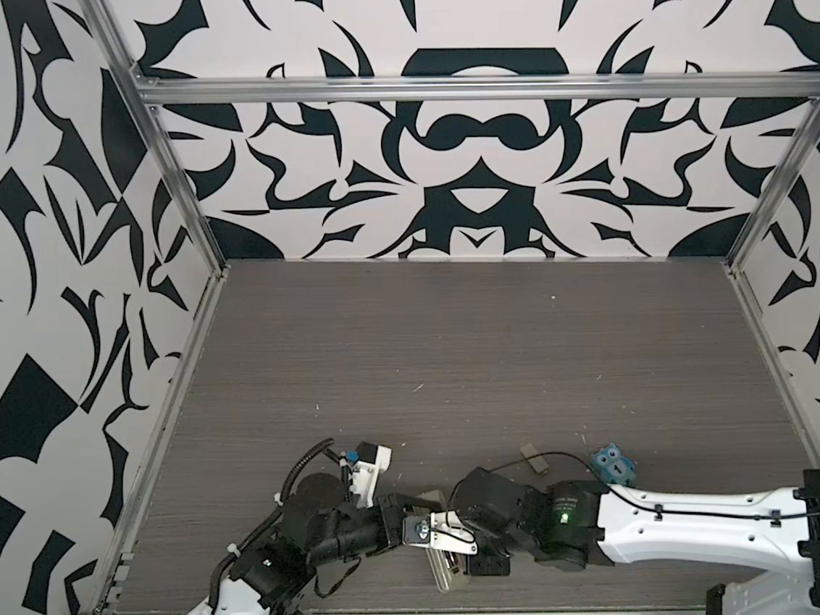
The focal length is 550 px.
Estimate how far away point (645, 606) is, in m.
0.796
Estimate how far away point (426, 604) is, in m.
0.802
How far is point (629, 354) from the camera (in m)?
1.055
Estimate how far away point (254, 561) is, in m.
0.637
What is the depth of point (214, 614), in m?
0.553
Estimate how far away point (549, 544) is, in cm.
57.1
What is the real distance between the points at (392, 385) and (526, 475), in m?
0.299
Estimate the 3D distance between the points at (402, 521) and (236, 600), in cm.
22.7
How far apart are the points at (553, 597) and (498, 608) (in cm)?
8.3
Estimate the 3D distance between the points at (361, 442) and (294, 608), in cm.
22.1
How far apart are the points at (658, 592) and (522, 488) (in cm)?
37.9
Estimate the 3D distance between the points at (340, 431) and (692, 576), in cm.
60.3
